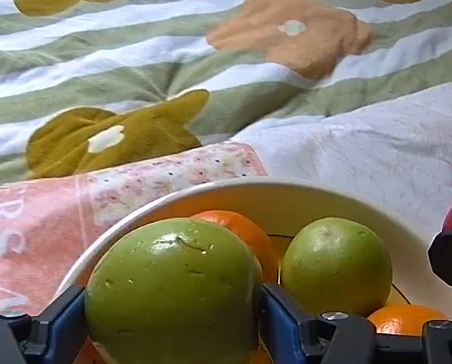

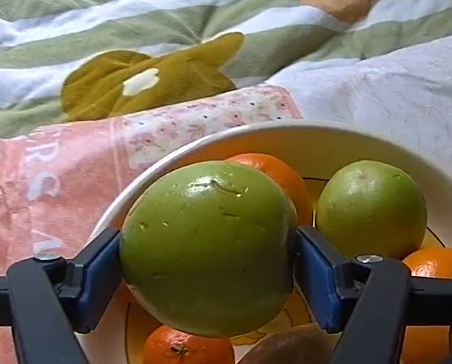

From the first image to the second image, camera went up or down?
down
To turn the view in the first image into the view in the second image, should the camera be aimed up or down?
down
